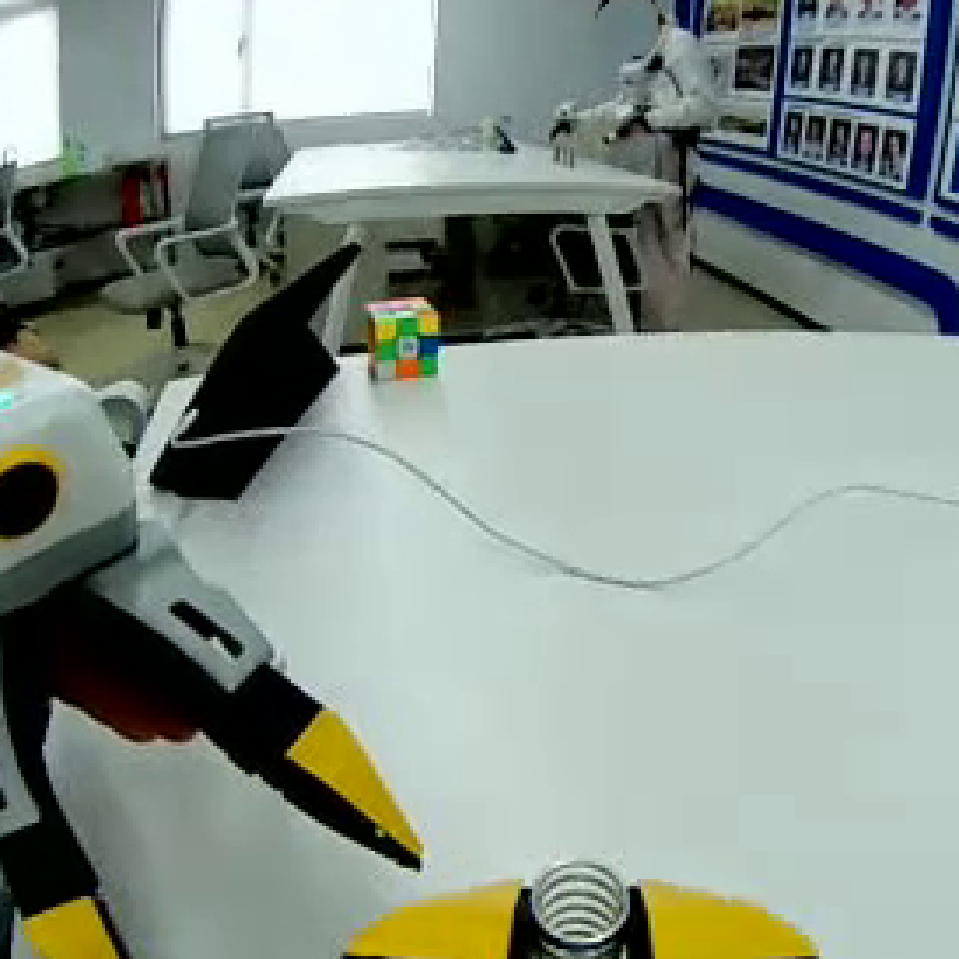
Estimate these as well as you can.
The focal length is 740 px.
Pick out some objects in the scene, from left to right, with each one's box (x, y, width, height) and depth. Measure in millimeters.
gray mesh chair: [102, 119, 160, 269], 2299 mm
computer monitor: [150, 245, 210, 255], 523 mm
gray mesh chair: [217, 112, 73, 172], 2880 mm
white table: [262, 144, 417, 206], 1769 mm
colorful puzzle cube: [368, 298, 73, 84], 596 mm
gray mesh chair: [550, 220, 94, 88], 2261 mm

